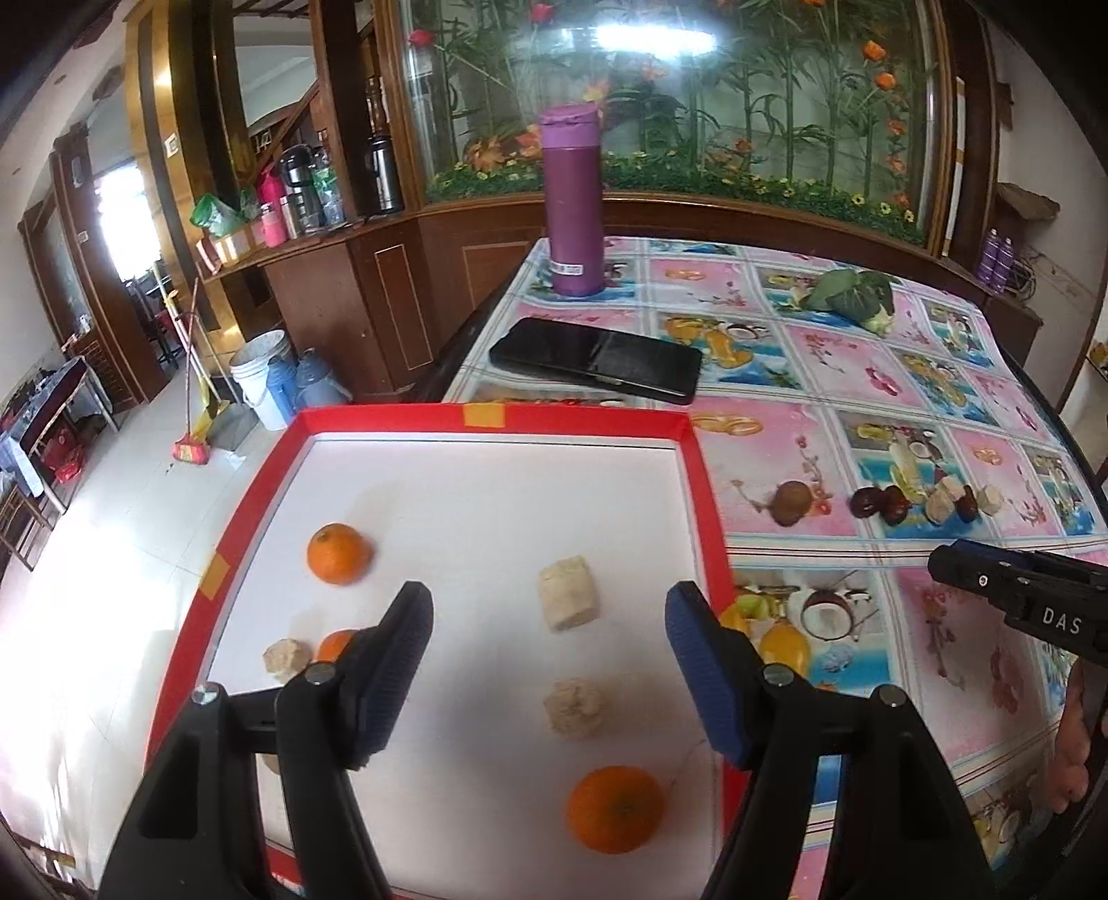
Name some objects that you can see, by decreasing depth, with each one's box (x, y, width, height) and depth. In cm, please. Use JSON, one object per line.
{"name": "white bucket", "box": [229, 330, 63, 101], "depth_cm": 135.2}
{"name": "blue plastic jug", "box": [267, 357, 30, 67], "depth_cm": 132.4}
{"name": "black smartphone", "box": [490, 317, 212, 88], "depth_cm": 32.0}
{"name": "purple thermos bottle", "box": [540, 103, 65, 193], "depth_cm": 31.1}
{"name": "brown round nut", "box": [849, 487, 35, 32], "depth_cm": 20.6}
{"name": "brown round nut", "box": [769, 480, 44, 48], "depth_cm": 20.5}
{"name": "brown round nut", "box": [880, 485, 31, 42], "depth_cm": 19.8}
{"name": "orange fruit", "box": [307, 523, 66, 62], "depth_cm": 18.1}
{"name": "beige cylindrical food piece", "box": [539, 556, 60, 75], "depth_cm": 17.1}
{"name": "beige cylindrical food piece", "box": [263, 638, 49, 46], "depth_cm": 15.2}
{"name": "beige cylindrical food piece", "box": [544, 678, 61, 61], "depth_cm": 14.3}
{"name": "orange fruit", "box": [566, 766, 99, 89], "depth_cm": 10.6}

